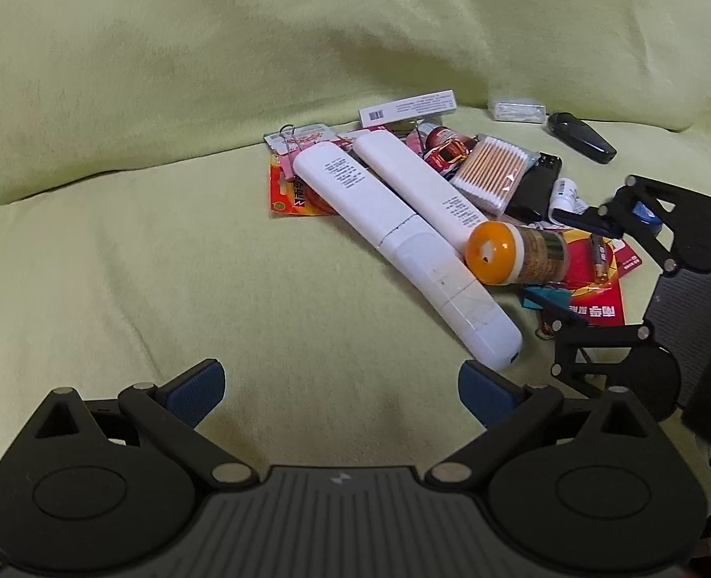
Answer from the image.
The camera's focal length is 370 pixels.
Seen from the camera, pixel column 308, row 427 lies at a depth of 8.6 inches.
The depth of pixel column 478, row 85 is 19.1 inches.
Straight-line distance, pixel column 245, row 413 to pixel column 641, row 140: 28.1 inches.
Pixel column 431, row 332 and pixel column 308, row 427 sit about 4.3 inches from each other.
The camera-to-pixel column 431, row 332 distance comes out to 10.4 inches.
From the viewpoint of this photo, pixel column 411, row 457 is 8.2 inches away.
